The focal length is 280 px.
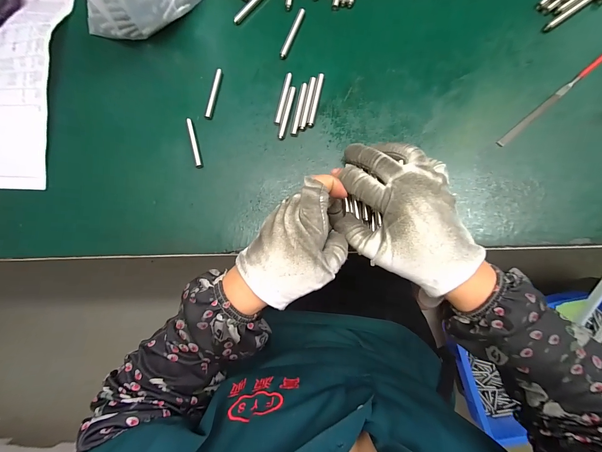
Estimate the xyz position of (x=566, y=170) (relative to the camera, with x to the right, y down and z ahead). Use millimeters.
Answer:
(249, -52, 260)

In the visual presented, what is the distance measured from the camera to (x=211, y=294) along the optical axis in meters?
0.236

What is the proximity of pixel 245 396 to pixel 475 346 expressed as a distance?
204mm

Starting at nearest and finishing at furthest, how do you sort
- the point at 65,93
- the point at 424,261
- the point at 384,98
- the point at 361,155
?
1. the point at 424,261
2. the point at 361,155
3. the point at 384,98
4. the point at 65,93

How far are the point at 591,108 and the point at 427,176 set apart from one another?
0.610 ft

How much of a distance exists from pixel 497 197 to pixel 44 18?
0.573 m

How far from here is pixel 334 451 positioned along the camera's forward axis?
0.590 ft

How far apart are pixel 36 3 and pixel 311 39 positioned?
373 millimetres

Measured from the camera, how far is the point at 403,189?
0.734 ft

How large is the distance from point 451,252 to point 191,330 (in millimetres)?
218

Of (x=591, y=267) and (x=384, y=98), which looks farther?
(x=591, y=267)

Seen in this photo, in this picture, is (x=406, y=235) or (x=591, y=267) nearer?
(x=406, y=235)

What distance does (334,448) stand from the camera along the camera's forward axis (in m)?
0.181

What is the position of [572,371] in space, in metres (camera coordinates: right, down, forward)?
(0.198, 0.105, 0.202)

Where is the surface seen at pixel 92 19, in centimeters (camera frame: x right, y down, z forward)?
(-25.0, -24.8, 33.2)

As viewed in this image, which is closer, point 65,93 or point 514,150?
point 514,150

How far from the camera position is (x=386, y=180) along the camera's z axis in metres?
0.237

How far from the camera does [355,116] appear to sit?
0.295 meters

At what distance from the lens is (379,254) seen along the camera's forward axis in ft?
0.752

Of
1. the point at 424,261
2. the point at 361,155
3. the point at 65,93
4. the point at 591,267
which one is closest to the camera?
the point at 424,261

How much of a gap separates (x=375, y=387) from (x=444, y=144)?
245mm

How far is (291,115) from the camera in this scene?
0.299 meters

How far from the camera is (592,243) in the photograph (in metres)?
0.252
